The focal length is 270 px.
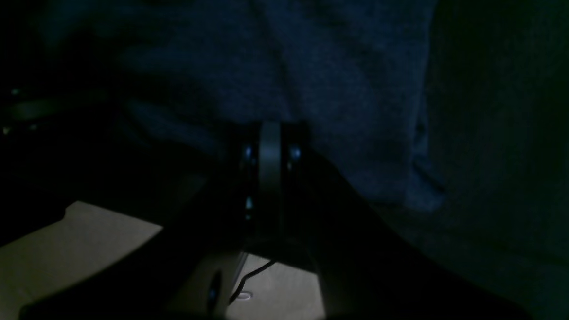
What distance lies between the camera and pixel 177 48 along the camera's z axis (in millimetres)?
133

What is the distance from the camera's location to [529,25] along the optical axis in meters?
0.12

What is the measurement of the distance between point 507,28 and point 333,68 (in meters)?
0.08

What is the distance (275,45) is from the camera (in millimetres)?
125

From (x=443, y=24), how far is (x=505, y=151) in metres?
0.07

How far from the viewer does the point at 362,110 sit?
0.13 m

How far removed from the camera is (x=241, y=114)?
13.8cm

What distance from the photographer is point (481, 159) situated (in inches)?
5.49

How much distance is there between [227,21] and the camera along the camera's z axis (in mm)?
127

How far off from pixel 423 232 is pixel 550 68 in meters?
0.10

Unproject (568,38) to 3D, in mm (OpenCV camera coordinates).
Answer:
(125, -54, 119)

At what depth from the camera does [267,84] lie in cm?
13.2

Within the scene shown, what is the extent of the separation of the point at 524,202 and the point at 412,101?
86 mm

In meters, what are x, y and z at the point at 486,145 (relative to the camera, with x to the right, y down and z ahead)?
(0.102, -0.007, 0.137)

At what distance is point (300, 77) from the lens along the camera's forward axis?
0.13 metres

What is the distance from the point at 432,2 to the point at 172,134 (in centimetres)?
14.1

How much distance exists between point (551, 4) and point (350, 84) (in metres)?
0.09

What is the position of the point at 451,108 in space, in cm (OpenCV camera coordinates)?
(8.2, -2.5, 13.4)
